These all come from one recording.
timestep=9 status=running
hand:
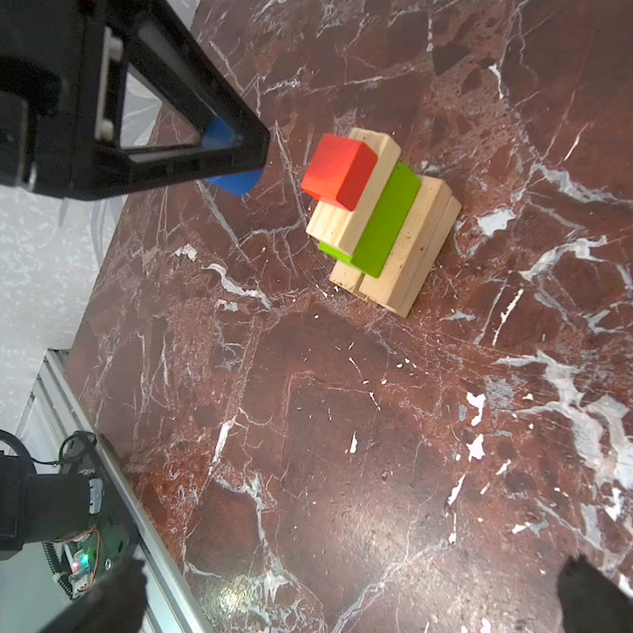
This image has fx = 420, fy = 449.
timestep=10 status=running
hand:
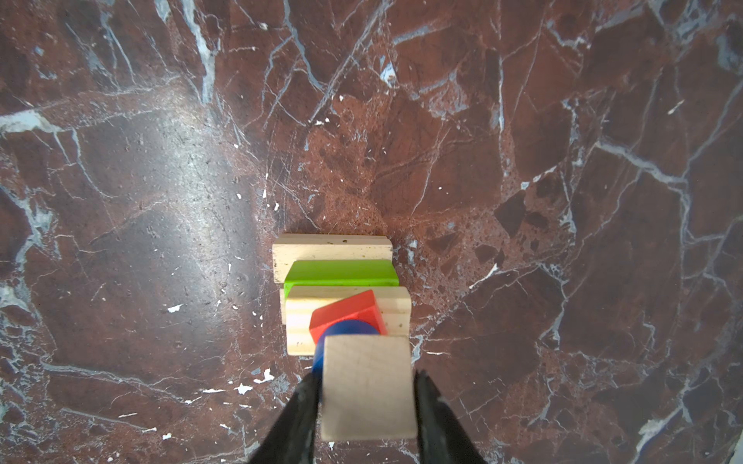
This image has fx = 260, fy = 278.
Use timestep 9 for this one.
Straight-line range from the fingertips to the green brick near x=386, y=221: 19 cm.
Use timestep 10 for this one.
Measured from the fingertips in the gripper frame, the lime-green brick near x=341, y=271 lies 1 cm to the left, 0 cm up and 6 cm forward.
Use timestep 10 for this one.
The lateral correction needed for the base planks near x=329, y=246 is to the left.
